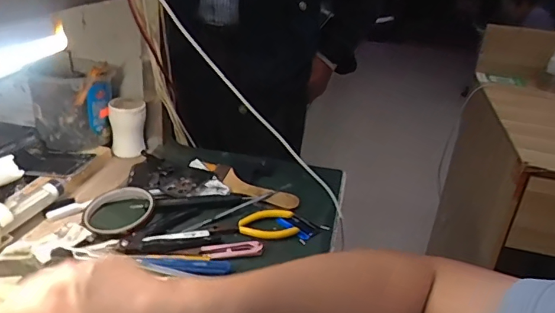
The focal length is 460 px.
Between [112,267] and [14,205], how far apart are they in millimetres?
271

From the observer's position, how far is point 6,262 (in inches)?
19.44

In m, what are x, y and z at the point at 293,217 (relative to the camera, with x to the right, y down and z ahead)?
(0.020, 0.078, 0.594)

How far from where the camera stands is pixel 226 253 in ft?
1.71

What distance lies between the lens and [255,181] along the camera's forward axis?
2.309 ft

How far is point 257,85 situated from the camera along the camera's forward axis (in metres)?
1.04

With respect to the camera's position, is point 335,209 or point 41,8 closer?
point 41,8

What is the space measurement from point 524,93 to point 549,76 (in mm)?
84

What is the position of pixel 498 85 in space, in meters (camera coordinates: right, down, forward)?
(0.549, -0.177, 1.150)

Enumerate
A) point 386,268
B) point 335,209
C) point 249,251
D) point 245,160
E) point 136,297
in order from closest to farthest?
point 136,297 → point 386,268 → point 249,251 → point 335,209 → point 245,160

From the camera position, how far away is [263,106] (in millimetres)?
1100

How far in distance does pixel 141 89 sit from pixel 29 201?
0.853 ft

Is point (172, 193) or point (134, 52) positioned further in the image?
point (134, 52)

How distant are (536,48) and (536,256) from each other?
2.038ft

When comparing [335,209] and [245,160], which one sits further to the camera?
[245,160]

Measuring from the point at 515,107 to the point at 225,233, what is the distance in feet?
2.56

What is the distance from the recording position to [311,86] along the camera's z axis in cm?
105.6

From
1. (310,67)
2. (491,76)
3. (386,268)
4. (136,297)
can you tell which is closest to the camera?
(136,297)

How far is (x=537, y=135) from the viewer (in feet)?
2.94

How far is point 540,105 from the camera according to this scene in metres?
1.06

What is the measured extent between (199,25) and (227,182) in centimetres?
41.7

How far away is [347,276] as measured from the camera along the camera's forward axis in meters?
0.38

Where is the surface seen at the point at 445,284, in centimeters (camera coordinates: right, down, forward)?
(14.1, 10.8, 39.0)
